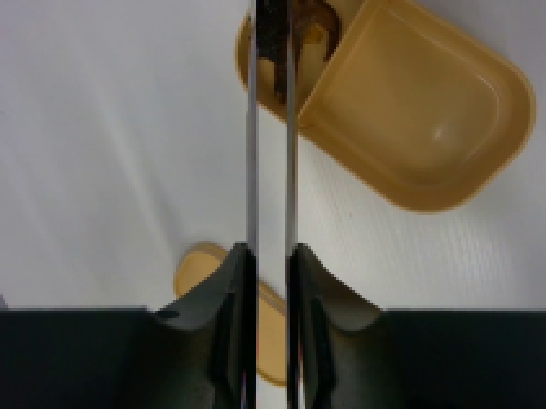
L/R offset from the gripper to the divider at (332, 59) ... 4 centimeters right.
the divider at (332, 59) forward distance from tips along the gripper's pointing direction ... 13 centimeters.
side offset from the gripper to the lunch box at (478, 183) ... 13 centimeters right.
